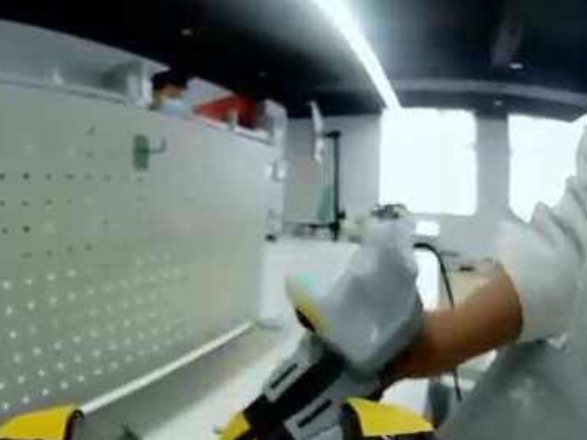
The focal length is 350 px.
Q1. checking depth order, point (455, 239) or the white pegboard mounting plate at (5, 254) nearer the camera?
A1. The white pegboard mounting plate at (5, 254).

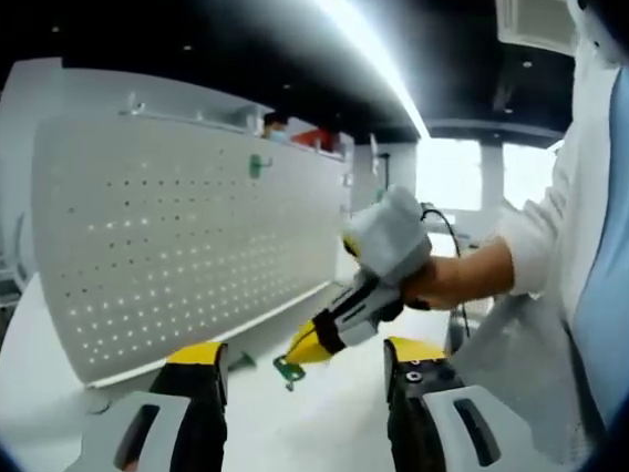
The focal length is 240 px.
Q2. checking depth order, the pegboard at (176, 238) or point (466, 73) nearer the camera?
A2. The pegboard at (176, 238).

